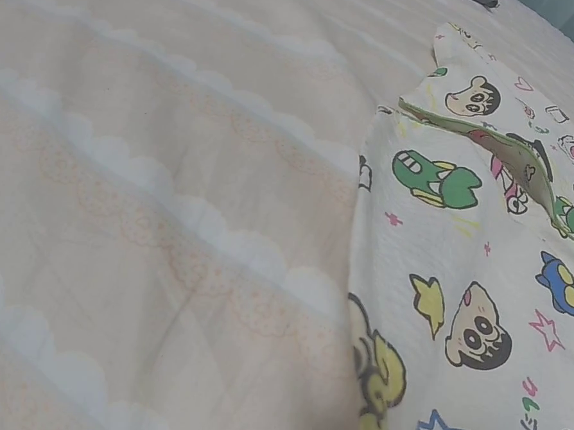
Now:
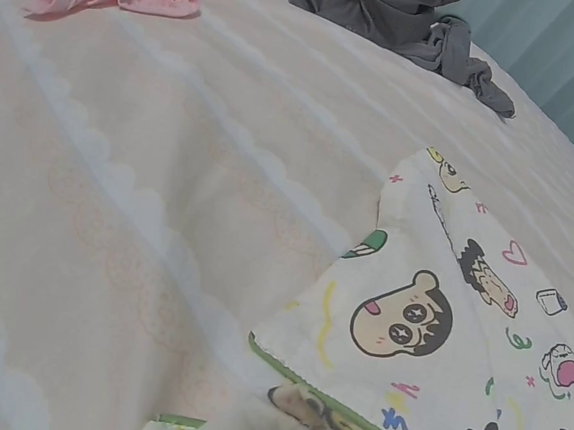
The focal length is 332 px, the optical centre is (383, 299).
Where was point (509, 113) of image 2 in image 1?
[493, 4]
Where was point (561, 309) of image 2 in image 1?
[565, 119]
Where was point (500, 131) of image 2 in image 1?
[490, 17]
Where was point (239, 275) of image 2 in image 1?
[379, 80]
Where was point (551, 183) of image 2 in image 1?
[540, 54]
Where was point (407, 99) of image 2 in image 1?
[416, 0]
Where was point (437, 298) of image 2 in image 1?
[486, 88]
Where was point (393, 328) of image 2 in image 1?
[468, 102]
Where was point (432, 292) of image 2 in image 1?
[482, 85]
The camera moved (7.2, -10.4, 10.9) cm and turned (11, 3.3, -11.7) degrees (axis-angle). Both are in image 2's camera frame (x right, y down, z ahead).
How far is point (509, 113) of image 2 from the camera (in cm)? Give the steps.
Match in image 1: (493, 4)
Lens distortion: too large to triangulate
Estimated depth ≈ 50.2 cm
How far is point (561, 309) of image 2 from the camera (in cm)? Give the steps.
Match in image 1: (565, 119)
Lens distortion: too large to triangulate
Estimated depth ≈ 25.9 cm
